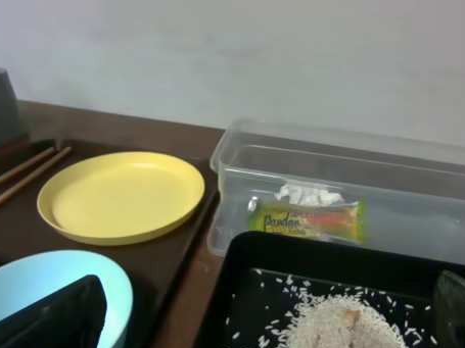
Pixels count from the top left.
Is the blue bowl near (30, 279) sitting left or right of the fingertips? Left
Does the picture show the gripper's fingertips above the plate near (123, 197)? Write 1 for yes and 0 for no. 0
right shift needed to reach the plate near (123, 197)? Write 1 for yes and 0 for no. 0
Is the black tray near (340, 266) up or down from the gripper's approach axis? Down
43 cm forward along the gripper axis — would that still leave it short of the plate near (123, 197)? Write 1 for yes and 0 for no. 0
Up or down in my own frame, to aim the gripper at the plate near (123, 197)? Down
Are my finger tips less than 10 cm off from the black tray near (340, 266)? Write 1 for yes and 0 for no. 0
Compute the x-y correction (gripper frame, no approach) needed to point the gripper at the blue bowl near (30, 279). Left 17.7 cm, down 10.0 cm
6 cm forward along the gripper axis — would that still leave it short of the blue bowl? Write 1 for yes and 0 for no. 1
